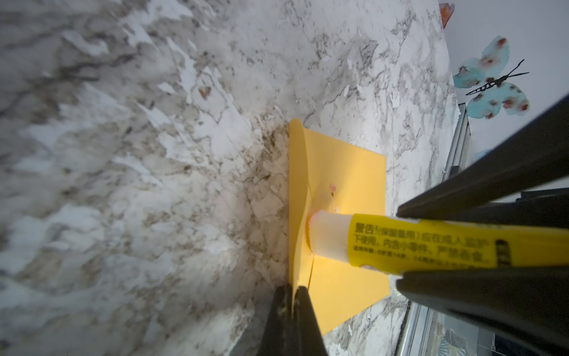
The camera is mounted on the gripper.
### Report the depth difference of the surface at (314, 66) with respect to the surface at (124, 249). Report lengths in cm.
6.2 centimeters

### distance the glue stick near (431, 244) and the surface at (124, 249)
Report lengths in cm.
9.8 centimeters

### What is the depth value of the surface at (477, 178) (cm)?
6.4 centimeters

### Determine the distance from the surface at (128, 338) to the surface at (477, 178). Report lengths in cm.
11.9 centimeters

